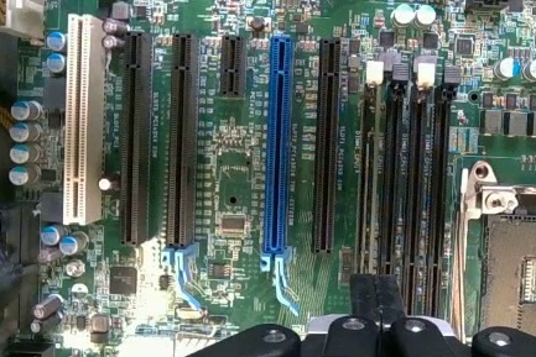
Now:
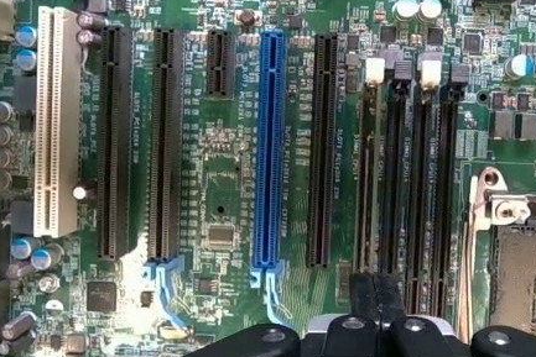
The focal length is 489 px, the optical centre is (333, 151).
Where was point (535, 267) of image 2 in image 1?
[522, 253]
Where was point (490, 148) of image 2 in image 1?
[481, 144]
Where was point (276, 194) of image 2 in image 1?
[284, 186]
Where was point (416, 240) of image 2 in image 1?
[412, 228]
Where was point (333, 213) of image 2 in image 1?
[336, 203]
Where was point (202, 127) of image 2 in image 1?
[216, 125]
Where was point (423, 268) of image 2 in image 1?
[419, 254]
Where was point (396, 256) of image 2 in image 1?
[394, 243]
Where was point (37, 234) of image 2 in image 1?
[66, 221]
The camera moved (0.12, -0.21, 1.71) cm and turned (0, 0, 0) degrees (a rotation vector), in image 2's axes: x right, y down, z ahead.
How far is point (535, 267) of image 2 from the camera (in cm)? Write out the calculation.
Same point in image 1: (522, 253)
Lens distortion: small
Corrected for the turn = (522, 253) rotated by (0, 0, 0) degrees = (522, 253)
Shift in y = 253 - 267 = -14 px
Pixels from centre = 253 - 151 = 102 px
Depth = (focal length · move down - pixels from centre · move ahead) / shift = (489 · (-0.21) - 102 · 1.71) / (-14) = (-102.69 - 174.42) / (-14) = -277.11 / (-14) = 19.8 cm
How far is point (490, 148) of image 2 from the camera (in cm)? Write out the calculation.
Same point in image 1: (481, 144)
Lens distortion: small
Corrected for the turn = (481, 144) rotated by (0, 0, 0) degrees = (481, 144)
Shift in x = 481 - 490 = -9 px, too small to triangulate
Depth by eye ≈ 19.4 cm
